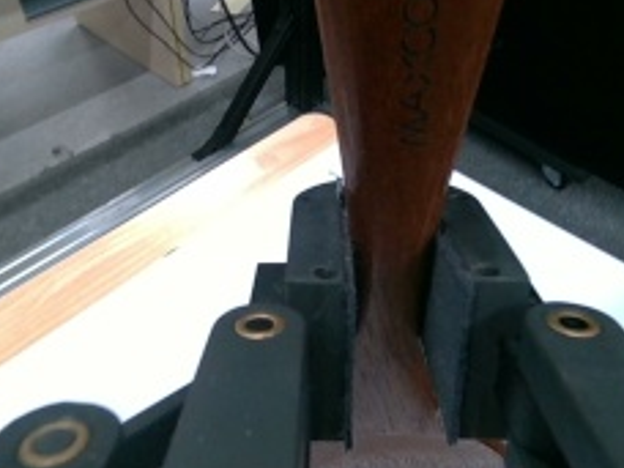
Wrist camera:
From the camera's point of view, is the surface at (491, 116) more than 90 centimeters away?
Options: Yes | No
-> Yes
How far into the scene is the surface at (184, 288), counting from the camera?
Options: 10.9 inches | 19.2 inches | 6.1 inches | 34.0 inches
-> 19.2 inches
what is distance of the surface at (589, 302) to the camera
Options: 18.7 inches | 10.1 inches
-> 18.7 inches
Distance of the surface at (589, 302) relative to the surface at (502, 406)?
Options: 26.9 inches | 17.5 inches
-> 17.5 inches
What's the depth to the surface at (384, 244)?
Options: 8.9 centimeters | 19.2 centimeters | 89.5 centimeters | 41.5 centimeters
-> 8.9 centimeters
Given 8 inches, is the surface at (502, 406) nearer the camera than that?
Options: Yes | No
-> Yes
